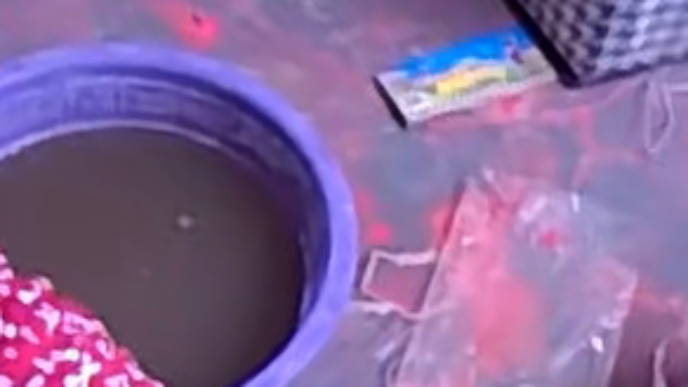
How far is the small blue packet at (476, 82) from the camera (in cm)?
114.5
